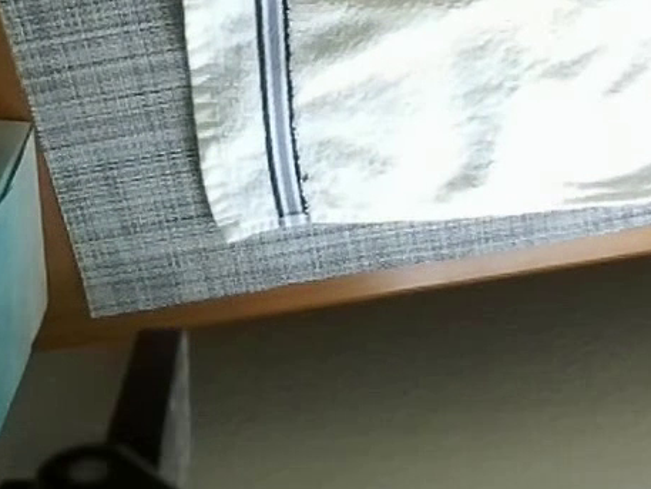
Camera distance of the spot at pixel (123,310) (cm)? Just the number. 58.4
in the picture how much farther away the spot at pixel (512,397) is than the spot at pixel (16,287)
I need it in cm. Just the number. 11.7
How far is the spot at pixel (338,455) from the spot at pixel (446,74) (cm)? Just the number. 22.5
